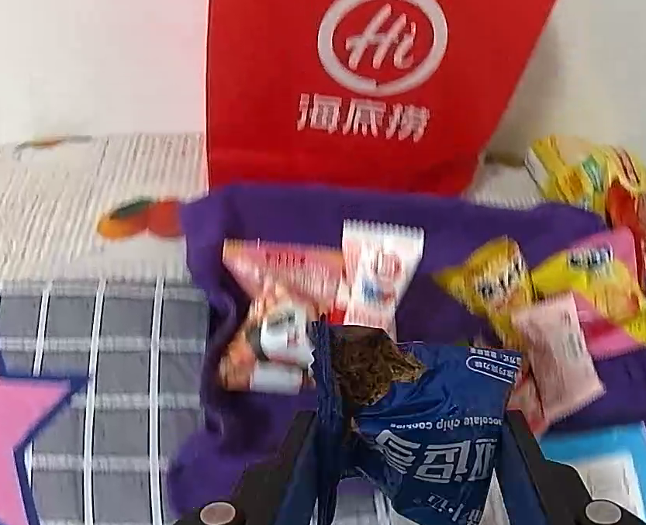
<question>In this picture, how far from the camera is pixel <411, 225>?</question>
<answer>~0.370 meters</answer>
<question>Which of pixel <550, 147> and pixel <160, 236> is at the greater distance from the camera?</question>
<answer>pixel <550, 147></answer>
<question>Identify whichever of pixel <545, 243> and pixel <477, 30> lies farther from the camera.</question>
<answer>pixel <545, 243></answer>
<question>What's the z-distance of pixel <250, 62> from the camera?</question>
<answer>~0.294 meters</answer>
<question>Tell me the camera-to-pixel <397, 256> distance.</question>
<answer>~0.227 meters</answer>
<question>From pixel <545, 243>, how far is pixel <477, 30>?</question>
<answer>~0.198 meters</answer>
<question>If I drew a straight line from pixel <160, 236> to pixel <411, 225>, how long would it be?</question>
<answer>~0.196 meters</answer>
